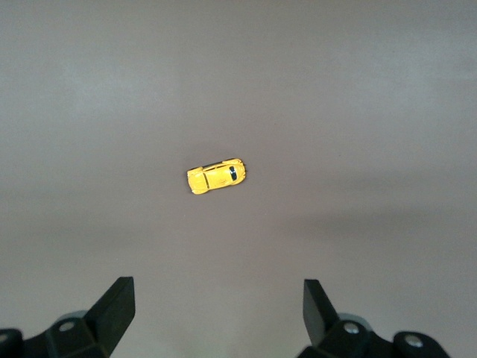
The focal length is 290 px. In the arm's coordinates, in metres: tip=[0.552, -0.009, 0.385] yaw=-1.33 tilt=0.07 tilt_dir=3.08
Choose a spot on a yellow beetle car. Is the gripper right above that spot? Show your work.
Yellow beetle car: at (226, 173)
Spot straight below the gripper: (236, 178)
Error right in the picture: about -0.017 m
Error up in the picture: about 0.009 m
Picture right, in the arm's axes = (cos(yaw), sin(yaw)) = (cos(-1.33), sin(-1.33)) = (0.238, -0.971)
Picture up, in the arm's axes = (-sin(yaw), cos(yaw)) = (0.971, 0.238)
Move = error right * picture right + error up * picture up = -0.017 * (0.238, -0.971) + 0.009 * (0.971, 0.238) = (0.005, 0.019) m
Target = tip + move = (0.552, -0.009) + (0.005, 0.019) = (0.557, 0.010) m
Distance to move = sqrt(0.005^2 + 0.019^2) = 0.01965 m
Lined up (within 0.02 m)? 0.01965 < 0.02, so yes
